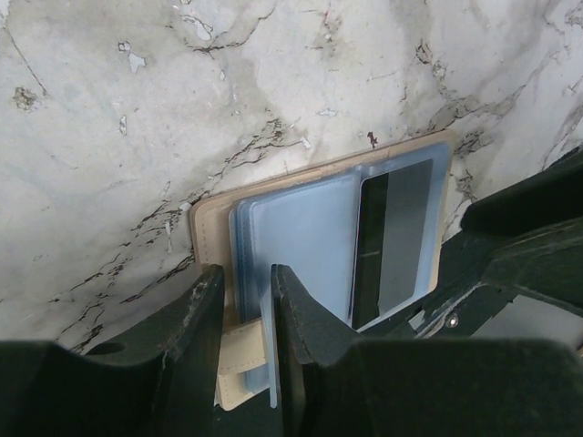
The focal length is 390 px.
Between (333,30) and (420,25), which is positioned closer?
(333,30)

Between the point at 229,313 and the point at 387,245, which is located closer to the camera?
the point at 229,313

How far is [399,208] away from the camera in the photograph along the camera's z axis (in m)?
0.199

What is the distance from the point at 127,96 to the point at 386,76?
114 millimetres

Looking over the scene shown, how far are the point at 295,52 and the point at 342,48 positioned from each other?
0.076ft

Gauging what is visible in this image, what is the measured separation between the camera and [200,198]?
13.8 centimetres

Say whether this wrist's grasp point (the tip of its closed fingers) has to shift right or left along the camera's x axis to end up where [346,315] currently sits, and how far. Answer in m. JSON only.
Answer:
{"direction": "right", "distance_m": 0.044}

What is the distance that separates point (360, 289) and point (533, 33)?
190mm

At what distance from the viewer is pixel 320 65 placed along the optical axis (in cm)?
15.2

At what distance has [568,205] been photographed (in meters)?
0.170

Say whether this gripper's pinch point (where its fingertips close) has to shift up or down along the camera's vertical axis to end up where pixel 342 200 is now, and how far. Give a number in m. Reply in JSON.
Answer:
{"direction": "up", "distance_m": 0.028}

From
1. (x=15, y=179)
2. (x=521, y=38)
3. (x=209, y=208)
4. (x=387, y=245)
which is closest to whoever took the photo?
(x=15, y=179)

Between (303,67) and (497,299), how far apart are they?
0.302 meters

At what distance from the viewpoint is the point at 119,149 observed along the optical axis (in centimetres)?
11.5

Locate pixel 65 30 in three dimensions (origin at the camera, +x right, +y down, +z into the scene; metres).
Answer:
(-0.058, -0.048, 0.097)

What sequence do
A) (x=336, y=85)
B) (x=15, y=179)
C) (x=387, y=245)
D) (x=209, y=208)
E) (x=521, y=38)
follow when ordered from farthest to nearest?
1. (x=521, y=38)
2. (x=387, y=245)
3. (x=336, y=85)
4. (x=209, y=208)
5. (x=15, y=179)

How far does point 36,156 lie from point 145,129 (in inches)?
1.21

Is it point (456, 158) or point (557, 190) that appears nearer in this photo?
point (557, 190)

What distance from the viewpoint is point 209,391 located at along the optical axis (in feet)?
0.368

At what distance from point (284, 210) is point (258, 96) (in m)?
0.043

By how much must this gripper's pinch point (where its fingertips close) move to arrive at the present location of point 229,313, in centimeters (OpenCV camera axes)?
(-0.8, 1.6, 0.3)

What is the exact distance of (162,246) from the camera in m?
0.134

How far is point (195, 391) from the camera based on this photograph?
0.286 ft

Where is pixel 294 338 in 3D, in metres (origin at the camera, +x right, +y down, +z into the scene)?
(0.001, 0.024, 0.080)

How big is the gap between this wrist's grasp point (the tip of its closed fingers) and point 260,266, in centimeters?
0.6

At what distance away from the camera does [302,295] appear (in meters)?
0.109

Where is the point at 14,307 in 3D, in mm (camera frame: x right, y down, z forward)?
(-82, 26, 110)
